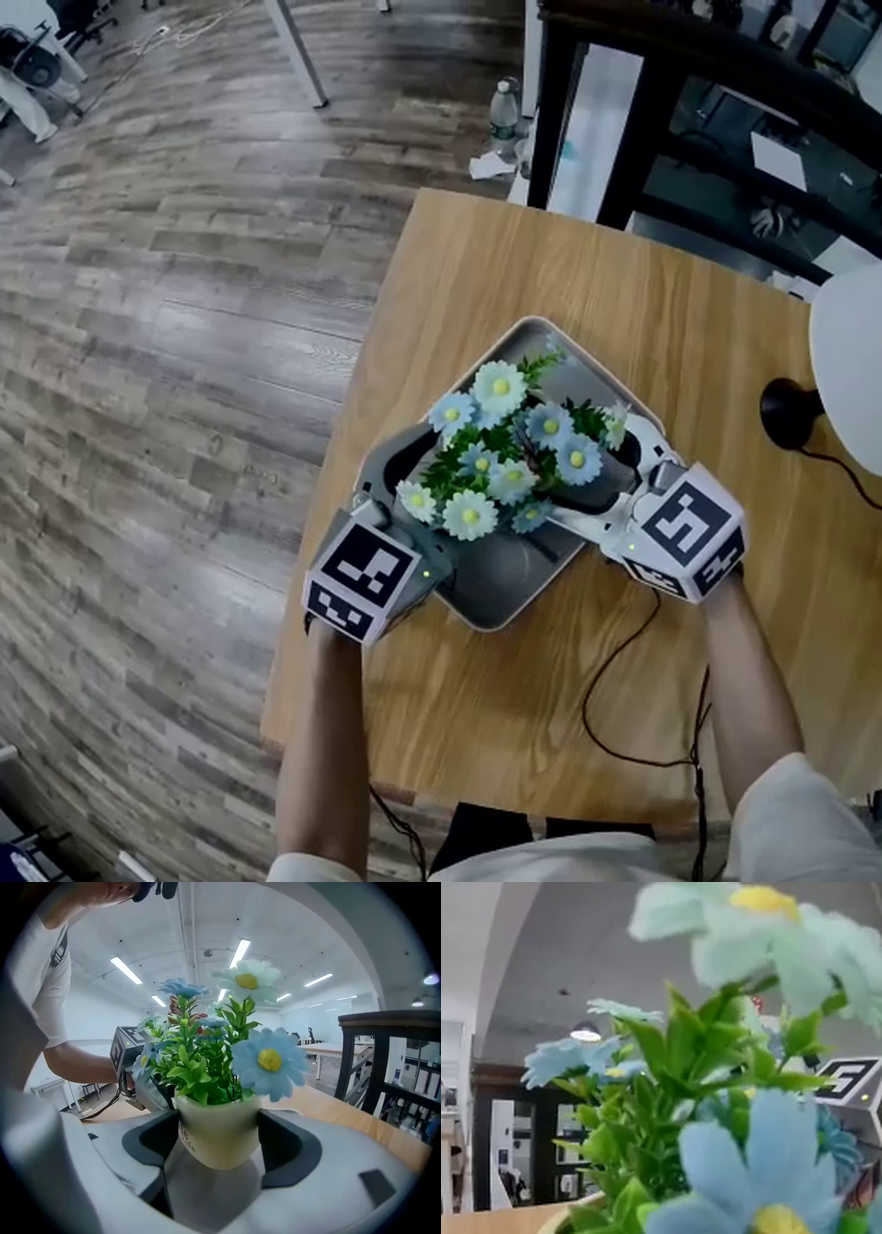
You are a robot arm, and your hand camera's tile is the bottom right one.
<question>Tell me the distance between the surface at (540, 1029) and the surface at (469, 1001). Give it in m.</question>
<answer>They're about 2.047 m apart.</answer>
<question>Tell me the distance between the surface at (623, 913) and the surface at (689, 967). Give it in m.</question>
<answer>They're about 1.448 m apart.</answer>
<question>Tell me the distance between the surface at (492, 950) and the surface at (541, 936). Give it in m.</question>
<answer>They're about 1.855 m apart.</answer>
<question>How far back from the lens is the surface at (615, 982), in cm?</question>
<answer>That's 472.9 cm.</answer>
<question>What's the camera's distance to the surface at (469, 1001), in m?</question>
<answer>Maybe 3.902 m.</answer>
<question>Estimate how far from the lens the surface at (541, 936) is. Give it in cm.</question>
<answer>348.9 cm from the camera.</answer>
